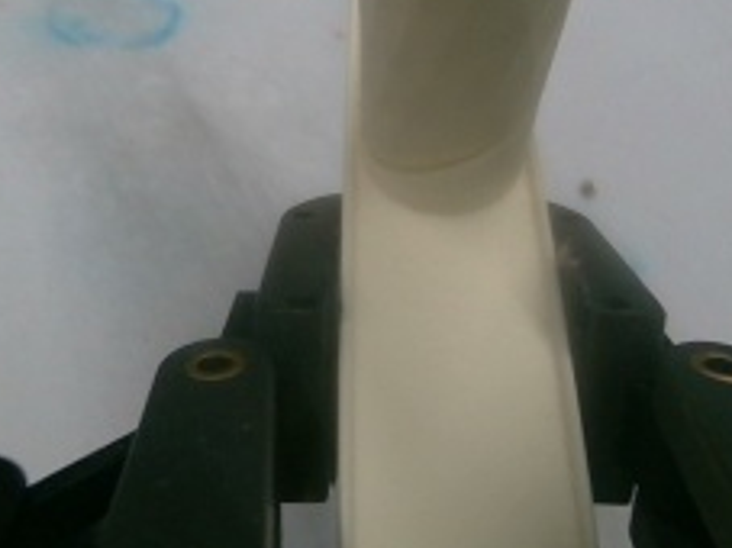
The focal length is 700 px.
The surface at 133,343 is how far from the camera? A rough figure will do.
The z-distance from the camera to the surface at 133,343 is 20cm.

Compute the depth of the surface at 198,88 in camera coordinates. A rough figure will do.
Looking through the camera, the surface at 198,88 is about 25cm away.

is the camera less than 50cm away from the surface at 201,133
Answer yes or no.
yes

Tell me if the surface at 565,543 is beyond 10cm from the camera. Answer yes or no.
no

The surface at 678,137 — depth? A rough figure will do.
The surface at 678,137 lies at roughly 26cm from the camera.

